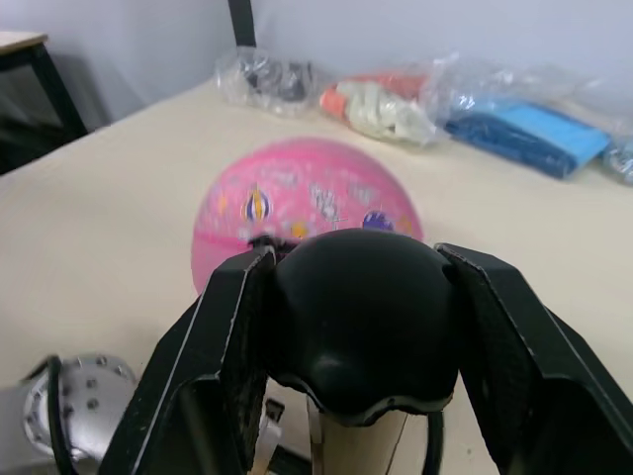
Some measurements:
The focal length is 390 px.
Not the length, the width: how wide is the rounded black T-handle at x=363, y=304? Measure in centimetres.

3.7cm.

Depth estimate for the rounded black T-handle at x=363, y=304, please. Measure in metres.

0.072m.

